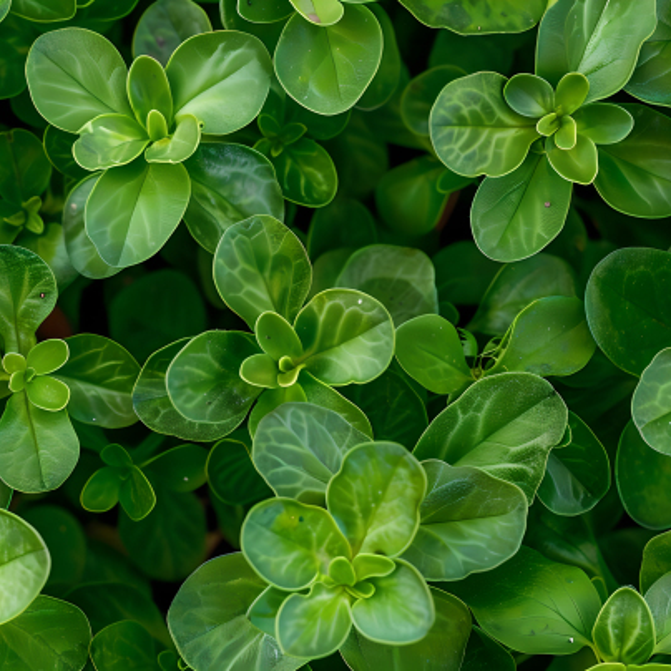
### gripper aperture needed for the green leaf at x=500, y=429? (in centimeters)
Best guess: 1.9 cm.

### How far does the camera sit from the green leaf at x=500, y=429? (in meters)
About 0.149 m.

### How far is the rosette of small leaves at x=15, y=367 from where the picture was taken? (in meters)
The depth is 0.154 m.

